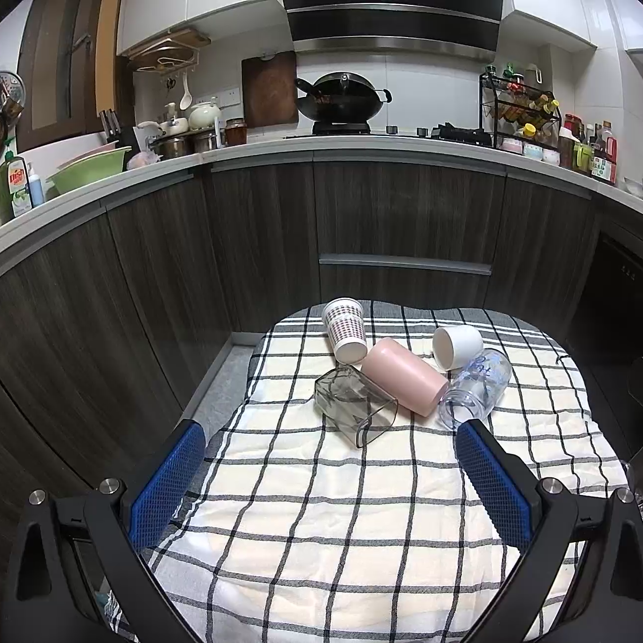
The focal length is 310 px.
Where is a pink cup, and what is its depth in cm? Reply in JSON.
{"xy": [390, 365], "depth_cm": 39.6}
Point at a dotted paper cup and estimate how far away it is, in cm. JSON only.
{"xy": [343, 315], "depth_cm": 49.1}
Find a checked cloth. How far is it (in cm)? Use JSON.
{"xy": [299, 534], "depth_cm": 26.8}
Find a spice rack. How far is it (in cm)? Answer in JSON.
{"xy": [491, 106], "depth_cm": 90.8}
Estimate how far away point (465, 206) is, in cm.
81.8
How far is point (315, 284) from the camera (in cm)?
106.7
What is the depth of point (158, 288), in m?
0.749
